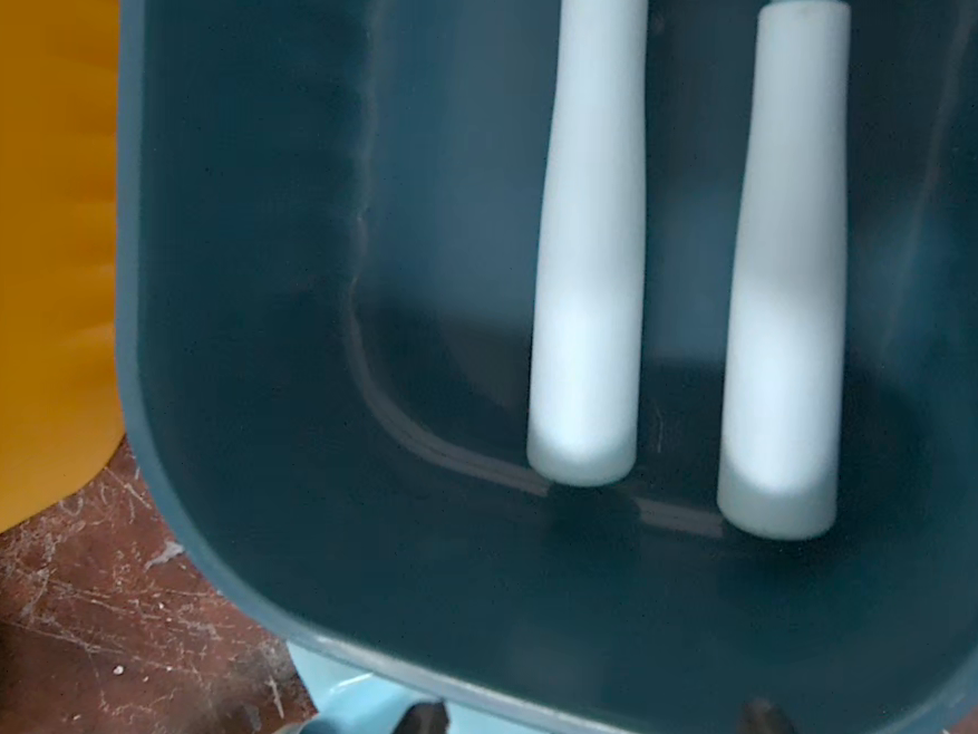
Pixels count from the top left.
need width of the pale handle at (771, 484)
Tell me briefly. Probably around 0.022 m.
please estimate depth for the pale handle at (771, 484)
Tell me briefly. The pale handle at (771, 484) sits about 0.157 m away.
